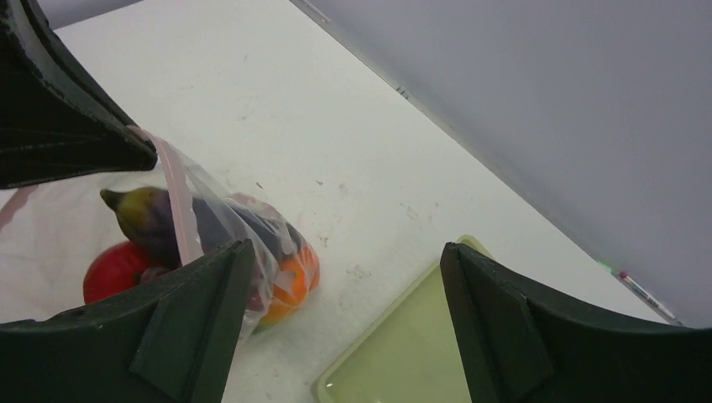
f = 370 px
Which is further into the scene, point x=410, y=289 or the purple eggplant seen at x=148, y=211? point x=410, y=289
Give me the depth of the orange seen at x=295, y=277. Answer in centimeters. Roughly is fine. 38
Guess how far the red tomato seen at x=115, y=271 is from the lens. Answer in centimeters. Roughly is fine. 28
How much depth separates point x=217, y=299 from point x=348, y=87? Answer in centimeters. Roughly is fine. 58
